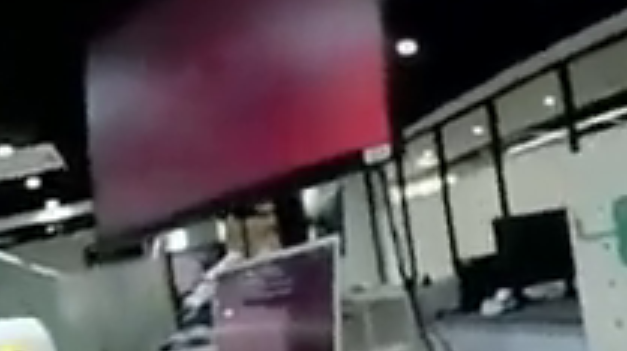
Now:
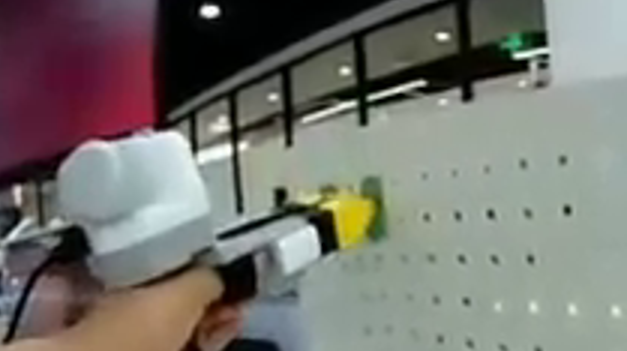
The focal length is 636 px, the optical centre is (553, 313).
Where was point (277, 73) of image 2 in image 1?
[481, 106]
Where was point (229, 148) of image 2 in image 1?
[437, 182]
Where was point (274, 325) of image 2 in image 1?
out of view
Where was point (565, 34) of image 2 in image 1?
out of view
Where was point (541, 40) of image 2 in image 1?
out of view
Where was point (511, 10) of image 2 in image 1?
out of view
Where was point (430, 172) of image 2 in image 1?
out of view
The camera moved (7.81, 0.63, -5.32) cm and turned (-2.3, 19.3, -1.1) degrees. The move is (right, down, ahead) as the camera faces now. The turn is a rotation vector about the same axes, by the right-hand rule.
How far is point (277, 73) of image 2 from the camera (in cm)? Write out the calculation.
Same point in image 1: (481, 106)
Lens distortion: too large to triangulate
Depth by eye ≈ 486.7 cm
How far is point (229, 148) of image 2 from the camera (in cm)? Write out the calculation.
Same point in image 1: (437, 182)
Lens distortion: too large to triangulate
Depth by eye ≈ 500.6 cm
